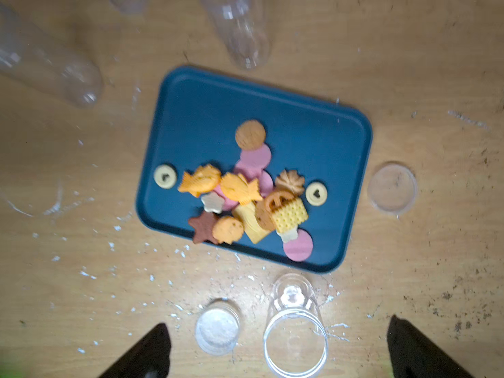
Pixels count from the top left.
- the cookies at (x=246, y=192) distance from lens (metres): 0.313
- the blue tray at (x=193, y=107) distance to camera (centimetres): 33.6
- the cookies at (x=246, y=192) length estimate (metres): 0.061
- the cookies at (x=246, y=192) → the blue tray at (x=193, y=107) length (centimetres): 14.5
